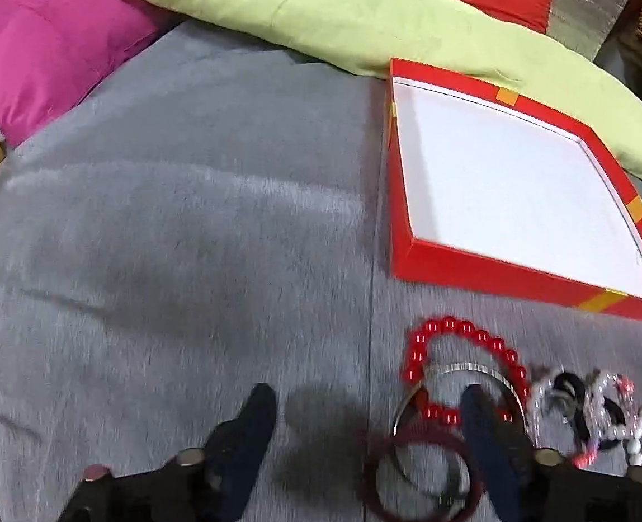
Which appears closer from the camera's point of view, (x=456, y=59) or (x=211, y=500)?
(x=211, y=500)

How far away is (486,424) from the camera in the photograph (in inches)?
3.19

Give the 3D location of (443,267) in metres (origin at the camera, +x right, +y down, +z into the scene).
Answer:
(0.060, 0.003, 0.161)

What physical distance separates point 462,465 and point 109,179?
0.887 feet

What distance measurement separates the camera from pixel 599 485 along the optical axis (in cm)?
4.8

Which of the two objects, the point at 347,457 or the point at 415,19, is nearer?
the point at 347,457

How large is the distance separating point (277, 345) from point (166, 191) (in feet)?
0.413

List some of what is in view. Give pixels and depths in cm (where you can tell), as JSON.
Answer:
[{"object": "bangles", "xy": [422, 478]}, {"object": "red box", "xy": [484, 273], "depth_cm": 15.9}]

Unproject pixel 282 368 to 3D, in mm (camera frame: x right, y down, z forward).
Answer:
(-17, 46, 142)

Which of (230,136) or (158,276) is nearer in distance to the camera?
(158,276)

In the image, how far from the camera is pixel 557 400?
138 millimetres

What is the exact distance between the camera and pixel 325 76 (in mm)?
322

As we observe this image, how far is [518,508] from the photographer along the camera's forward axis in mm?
54

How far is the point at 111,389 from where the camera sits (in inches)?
4.97

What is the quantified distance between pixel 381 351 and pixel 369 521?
0.077 metres

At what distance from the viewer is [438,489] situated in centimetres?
11.4

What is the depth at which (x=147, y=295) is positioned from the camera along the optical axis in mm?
156

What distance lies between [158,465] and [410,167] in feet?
0.752
